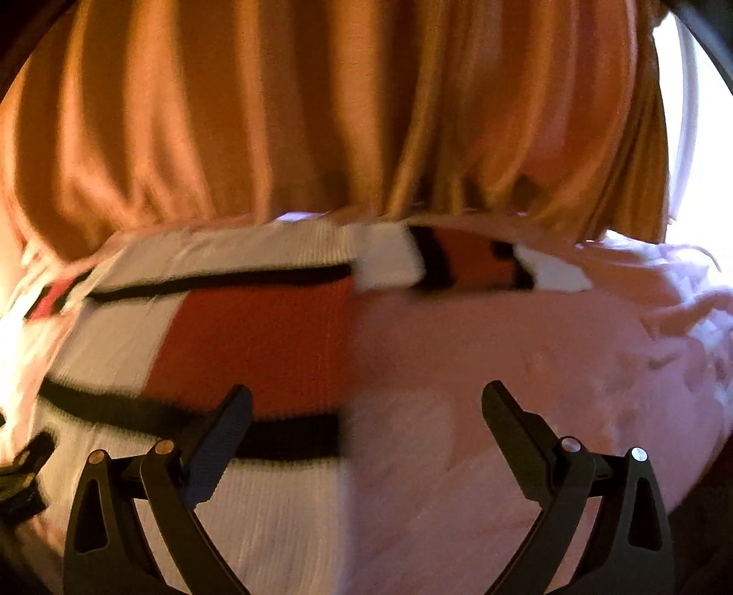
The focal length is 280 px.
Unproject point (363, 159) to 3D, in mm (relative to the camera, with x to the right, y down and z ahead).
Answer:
(2, -250, 433)

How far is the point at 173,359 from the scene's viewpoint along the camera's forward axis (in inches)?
9.70

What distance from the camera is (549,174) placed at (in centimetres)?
44.4

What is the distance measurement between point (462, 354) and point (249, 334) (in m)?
0.22

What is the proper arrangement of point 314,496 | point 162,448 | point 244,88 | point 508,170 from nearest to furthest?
point 162,448, point 314,496, point 244,88, point 508,170

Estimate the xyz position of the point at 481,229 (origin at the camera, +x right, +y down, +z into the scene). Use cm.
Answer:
(21.6, -14.2, 47.1)

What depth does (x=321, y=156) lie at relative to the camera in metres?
0.42

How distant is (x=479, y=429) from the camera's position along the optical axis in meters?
0.22

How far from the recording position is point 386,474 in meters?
0.19

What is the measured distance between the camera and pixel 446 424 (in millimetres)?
223

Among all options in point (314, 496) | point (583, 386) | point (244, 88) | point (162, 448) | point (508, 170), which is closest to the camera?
point (162, 448)

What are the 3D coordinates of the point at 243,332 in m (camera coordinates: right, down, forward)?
(-0.124, 0.025, 0.278)

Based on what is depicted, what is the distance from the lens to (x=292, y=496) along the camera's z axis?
0.17 meters

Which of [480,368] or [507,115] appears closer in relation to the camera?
[480,368]

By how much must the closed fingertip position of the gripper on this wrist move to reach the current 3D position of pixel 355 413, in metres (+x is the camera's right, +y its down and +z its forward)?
(-0.007, 0.053, 0.103)

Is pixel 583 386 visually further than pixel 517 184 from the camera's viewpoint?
No

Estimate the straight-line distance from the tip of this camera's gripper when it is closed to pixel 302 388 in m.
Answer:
0.12

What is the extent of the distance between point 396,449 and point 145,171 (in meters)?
0.61

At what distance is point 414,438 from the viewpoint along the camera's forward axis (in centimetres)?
21.4

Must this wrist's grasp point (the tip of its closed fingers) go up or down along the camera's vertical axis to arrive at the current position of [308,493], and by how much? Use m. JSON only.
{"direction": "down", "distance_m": 0.098}

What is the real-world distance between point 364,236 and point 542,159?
1.300 feet

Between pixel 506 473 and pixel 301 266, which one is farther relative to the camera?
pixel 301 266

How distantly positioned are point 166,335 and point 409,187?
0.44m

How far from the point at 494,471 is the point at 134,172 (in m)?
0.71

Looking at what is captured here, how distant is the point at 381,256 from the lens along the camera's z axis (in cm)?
38.5

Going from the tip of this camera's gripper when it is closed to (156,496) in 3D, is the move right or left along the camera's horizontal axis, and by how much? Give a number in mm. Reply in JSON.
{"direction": "left", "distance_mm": 52}

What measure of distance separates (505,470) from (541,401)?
86 mm
